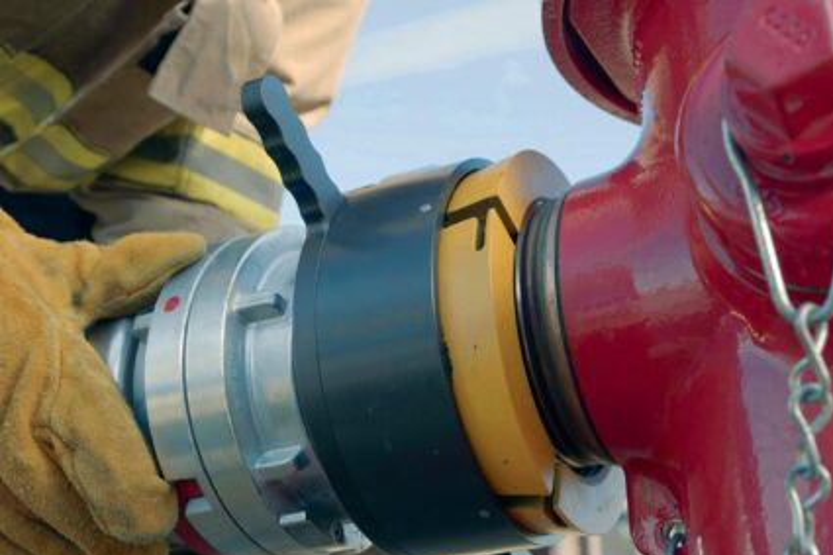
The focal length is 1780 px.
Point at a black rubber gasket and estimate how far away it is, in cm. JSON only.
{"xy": [551, 342], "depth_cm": 78.5}
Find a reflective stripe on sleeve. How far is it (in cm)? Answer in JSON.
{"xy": [206, 171], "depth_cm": 139.0}
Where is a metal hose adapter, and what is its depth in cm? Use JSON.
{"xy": [359, 373], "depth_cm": 79.5}
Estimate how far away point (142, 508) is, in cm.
84.8
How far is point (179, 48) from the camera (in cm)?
127.0
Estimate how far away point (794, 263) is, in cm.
67.8
